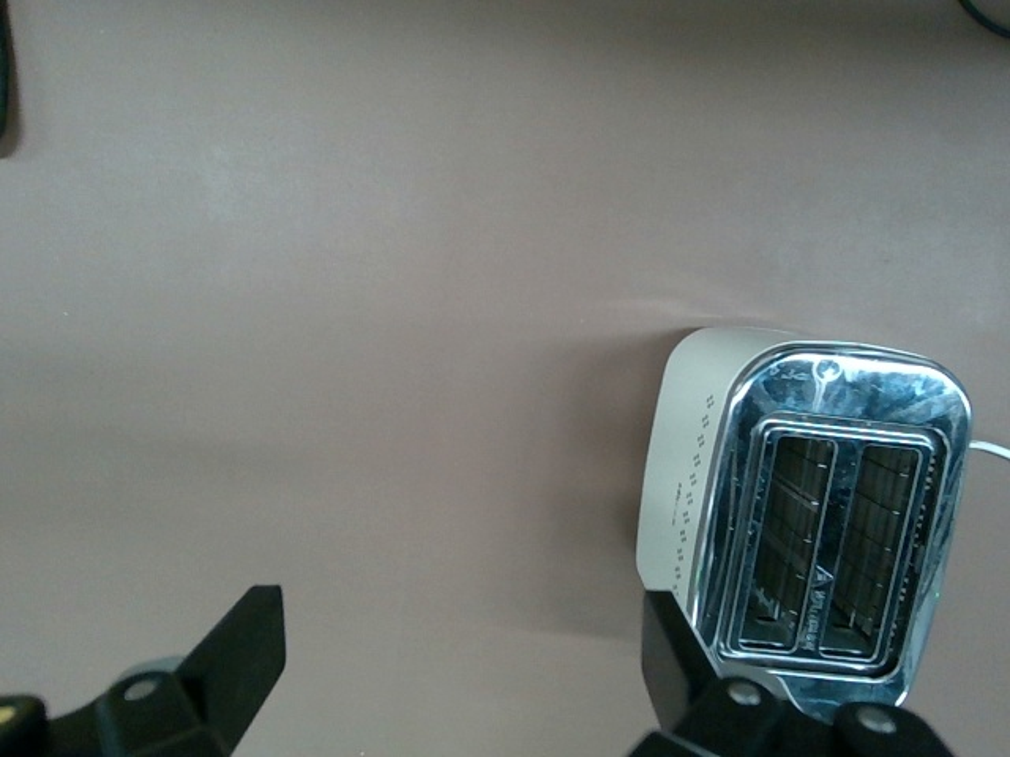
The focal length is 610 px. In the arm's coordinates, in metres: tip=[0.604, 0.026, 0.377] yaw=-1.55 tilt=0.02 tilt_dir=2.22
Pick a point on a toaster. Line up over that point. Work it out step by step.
Toaster: at (805, 464)
Where the gripper would land: (497, 395)
Error right in the picture: about 0.194 m
Error up in the picture: about -0.022 m
Picture right, in the arm's axes = (cos(yaw), sin(yaw)) = (cos(-1.55), sin(-1.55)) = (0.021, -1.000)
Picture up, in the arm's axes = (-sin(yaw), cos(yaw)) = (1.000, 0.021)
Move = error right * picture right + error up * picture up = 0.194 * (0.021, -1.000) + (-0.022) * (1.000, 0.021) = (-0.018, -0.194) m
Target = tip + move = (0.604, 0.026) + (-0.018, -0.194) = (0.586, -0.168) m
Distance to move = sqrt((-0.018)^2 + (-0.194)^2) = 0.195 m
Lined up before moving (within 0.02 m)? 0.195 >= 0.02, so no
